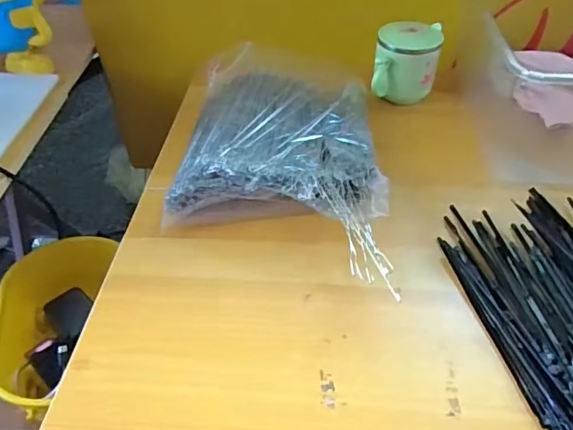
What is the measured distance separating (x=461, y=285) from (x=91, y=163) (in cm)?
124.5

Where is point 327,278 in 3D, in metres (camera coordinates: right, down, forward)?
(0.037, 0.057, 0.430)

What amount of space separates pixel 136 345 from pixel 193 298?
6.1cm

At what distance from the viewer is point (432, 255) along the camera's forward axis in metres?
0.45

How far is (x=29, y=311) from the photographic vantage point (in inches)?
25.18

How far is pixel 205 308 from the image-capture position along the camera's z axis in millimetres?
413

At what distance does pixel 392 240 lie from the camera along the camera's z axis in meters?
0.46

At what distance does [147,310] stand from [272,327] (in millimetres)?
108

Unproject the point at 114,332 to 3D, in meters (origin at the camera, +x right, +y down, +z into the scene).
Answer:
(-0.140, 0.097, 0.393)

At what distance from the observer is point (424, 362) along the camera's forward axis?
1.219 ft

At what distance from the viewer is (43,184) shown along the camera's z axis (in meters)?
1.28

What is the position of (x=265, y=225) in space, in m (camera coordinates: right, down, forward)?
(-0.020, 0.010, 0.475)

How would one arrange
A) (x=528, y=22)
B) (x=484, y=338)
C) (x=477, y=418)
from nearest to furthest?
(x=477, y=418)
(x=484, y=338)
(x=528, y=22)

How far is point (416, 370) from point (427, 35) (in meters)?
0.41

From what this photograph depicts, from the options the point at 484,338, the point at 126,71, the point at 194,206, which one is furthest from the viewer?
the point at 126,71

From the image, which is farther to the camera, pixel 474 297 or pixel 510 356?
pixel 474 297

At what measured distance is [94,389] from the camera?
35.8 cm

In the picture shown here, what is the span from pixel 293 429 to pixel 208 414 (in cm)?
6.2

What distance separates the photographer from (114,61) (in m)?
0.77

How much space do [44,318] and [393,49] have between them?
0.59 meters

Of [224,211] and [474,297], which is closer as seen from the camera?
[474,297]

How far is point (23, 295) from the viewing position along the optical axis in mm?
630

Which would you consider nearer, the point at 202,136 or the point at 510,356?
the point at 510,356
